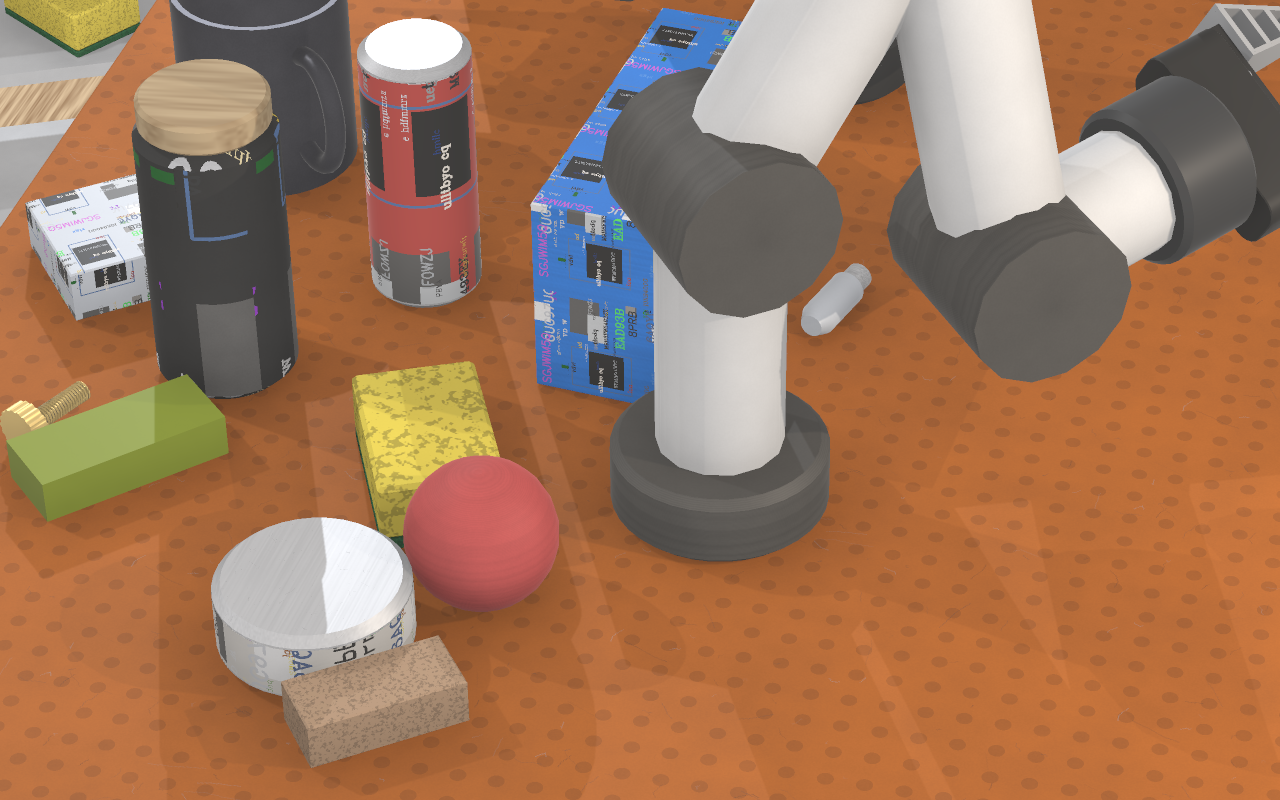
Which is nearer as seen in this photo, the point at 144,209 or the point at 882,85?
the point at 144,209

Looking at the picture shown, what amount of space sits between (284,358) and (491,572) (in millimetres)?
211

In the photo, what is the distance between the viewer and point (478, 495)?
4.905ft

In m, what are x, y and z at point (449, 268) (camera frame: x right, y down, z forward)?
(-0.091, -0.063, 1.697)

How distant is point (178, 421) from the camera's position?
1.609 metres

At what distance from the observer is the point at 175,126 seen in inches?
61.62

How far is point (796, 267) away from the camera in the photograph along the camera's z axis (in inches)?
58.33

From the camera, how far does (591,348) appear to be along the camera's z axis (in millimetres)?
1638

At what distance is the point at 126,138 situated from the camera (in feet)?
6.015

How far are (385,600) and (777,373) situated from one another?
0.196 metres

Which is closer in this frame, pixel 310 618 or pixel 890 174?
pixel 310 618

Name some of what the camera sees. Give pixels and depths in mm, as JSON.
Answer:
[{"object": "can", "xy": [310, 600], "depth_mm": 1487}, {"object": "ball", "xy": [481, 533], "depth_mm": 1490}]

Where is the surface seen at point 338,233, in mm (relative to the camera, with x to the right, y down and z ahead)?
(-149, -82, 1763)

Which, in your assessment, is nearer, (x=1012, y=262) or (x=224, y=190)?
(x=1012, y=262)

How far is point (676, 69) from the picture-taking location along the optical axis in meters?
1.689

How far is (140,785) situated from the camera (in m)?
1.450

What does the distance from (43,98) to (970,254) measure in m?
1.910

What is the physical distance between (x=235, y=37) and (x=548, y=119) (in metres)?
0.188
